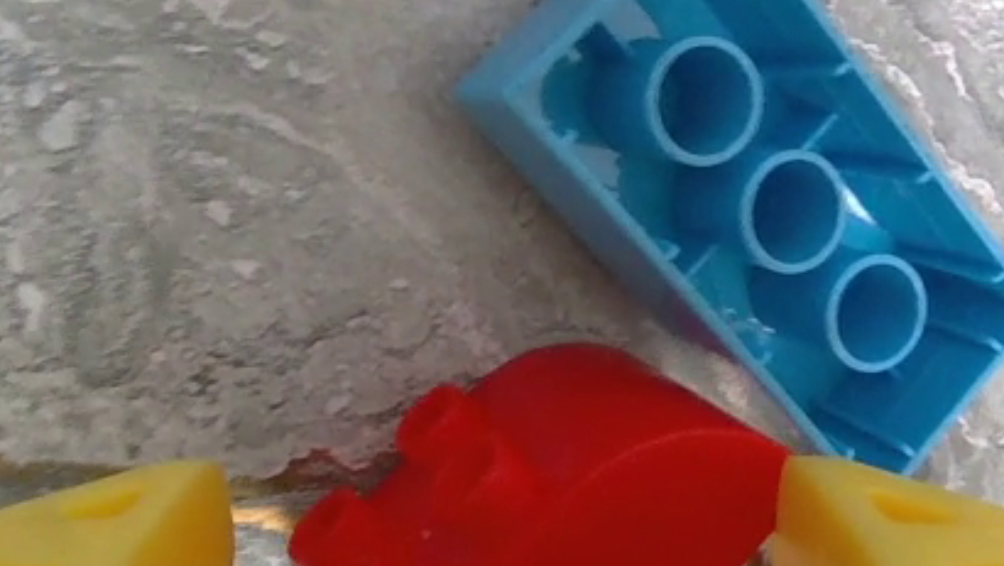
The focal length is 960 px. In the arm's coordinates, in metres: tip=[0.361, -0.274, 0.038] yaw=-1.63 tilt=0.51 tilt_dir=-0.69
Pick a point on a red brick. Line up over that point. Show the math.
Red brick: pixel (535, 532)
Where the gripper would land: (498, 515)
Gap right in the image ≈ 0.001 m
Gap up in the image ≈ 0.001 m
Image right, in the arm's axes = (cos(yaw), sin(yaw)) = (cos(-1.63), sin(-1.63)) = (-0.059, -0.998)
Image up, in the arm's axes = (-sin(yaw), cos(yaw)) = (0.998, -0.059)
Move = gap right × image right + gap up × image up = 0.001 × (-0.059, -0.998) + 0.001 × (0.998, -0.059) = (0.001, -0.001) m
New position = tip + move = (0.361, -0.274) + (0.001, -0.001) = (0.362, -0.275) m
Length of the move = √(0.001² + (-0.001)²) = 0.001 m
Lined up to begin with (within 0.02 m)? 0.001 < 0.02, so yes
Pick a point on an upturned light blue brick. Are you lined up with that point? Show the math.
Upturned light blue brick: pixel (748, 207)
Where the gripper would land: (498, 515)
Gap right in the image ≈ 0.026 m
Gap up in the image ≈ 0.029 m
Image right, in the arm's axes = (cos(yaw), sin(yaw)) = (cos(-1.63), sin(-1.63)) = (-0.059, -0.998)
Image up, in the arm's axes = (-sin(yaw), cos(yaw)) = (0.998, -0.059)
Move = gap right × image right + gap up × image up = 0.026 × (-0.059, -0.998) + 0.029 × (0.998, -0.059) = (0.027, -0.028) m
New position = tip + move = (0.361, -0.274) + (0.027, -0.028) = (0.388, -0.302) m
Length of the move = √(0.027² + (-0.028)²) = 0.039 m
Lined up (within 0.02 m)? 0.039 ≥ 0.02, so no
